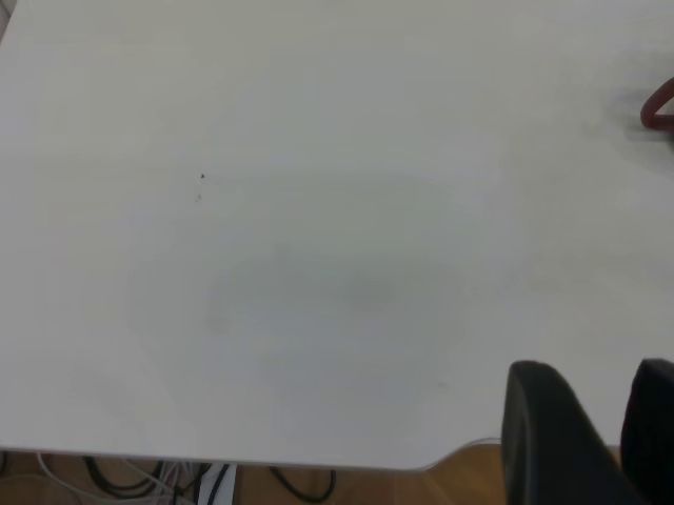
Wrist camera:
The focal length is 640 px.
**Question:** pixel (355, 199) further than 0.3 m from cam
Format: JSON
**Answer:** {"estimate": true}

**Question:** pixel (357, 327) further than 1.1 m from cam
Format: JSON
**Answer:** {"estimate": false}

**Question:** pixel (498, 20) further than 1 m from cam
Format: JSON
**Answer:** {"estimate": false}

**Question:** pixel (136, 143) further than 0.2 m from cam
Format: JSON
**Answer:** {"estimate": true}

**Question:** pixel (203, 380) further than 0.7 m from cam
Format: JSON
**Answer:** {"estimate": false}

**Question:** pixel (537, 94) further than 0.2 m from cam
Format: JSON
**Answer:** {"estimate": true}

